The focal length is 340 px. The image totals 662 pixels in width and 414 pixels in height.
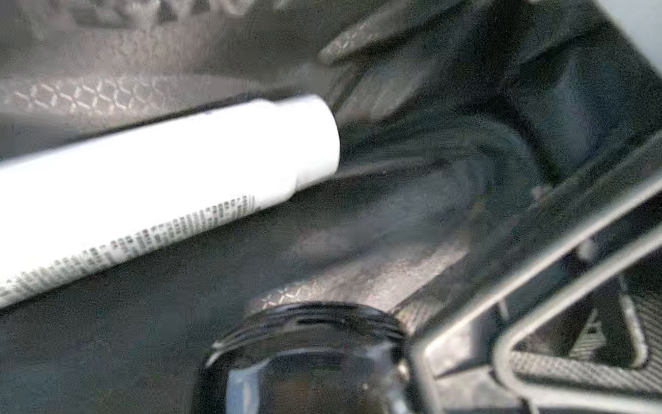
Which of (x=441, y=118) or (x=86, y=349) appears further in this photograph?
(x=441, y=118)

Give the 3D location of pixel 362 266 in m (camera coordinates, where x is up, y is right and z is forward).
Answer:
(-0.024, 0.013, 0.143)

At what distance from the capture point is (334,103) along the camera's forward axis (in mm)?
153

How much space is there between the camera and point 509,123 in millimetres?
168

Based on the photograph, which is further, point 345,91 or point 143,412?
point 345,91

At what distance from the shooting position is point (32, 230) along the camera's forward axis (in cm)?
9.4

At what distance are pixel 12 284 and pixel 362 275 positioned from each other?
116 millimetres

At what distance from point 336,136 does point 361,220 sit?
0.117 feet

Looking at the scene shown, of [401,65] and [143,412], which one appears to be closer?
[143,412]

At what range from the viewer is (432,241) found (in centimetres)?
15.3

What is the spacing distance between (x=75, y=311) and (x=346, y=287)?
0.10 metres

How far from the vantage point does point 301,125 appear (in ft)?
0.43

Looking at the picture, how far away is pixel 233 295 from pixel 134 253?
0.122ft

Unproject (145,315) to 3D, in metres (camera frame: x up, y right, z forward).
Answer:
(-0.037, -0.067, 0.117)

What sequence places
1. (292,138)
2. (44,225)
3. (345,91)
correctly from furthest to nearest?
1. (345,91)
2. (292,138)
3. (44,225)

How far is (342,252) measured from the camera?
14.4cm

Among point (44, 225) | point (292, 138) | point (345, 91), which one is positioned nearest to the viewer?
point (44, 225)

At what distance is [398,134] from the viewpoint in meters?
0.17

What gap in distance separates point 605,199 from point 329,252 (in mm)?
98

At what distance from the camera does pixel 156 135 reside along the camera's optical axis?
11.3 centimetres

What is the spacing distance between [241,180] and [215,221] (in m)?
0.02

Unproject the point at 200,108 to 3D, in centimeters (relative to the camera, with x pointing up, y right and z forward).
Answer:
(3.2, -4.7, 12.5)

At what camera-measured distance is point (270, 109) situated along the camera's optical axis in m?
0.13
